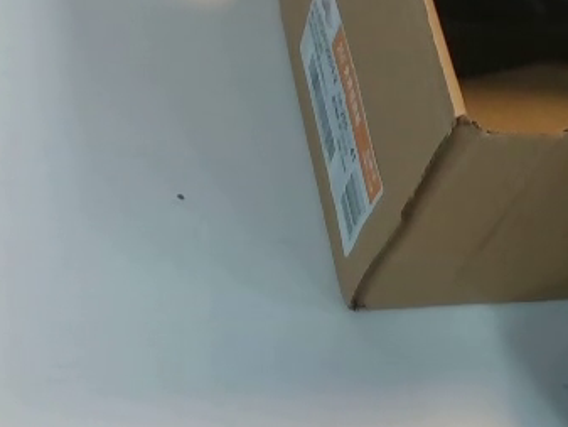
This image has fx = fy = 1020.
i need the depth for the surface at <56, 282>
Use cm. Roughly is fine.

About 39 centimetres.

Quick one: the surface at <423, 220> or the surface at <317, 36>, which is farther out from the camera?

The surface at <317, 36> is the more distant one.

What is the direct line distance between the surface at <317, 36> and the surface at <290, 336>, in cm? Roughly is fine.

They're about 12 centimetres apart.

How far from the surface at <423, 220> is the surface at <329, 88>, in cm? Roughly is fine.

It comes to 9 centimetres.

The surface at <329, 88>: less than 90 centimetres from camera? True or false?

true

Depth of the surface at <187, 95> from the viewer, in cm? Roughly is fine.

The camera is 45 centimetres from the surface at <187, 95>.

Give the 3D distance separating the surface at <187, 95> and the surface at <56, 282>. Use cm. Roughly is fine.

Close to 11 centimetres.

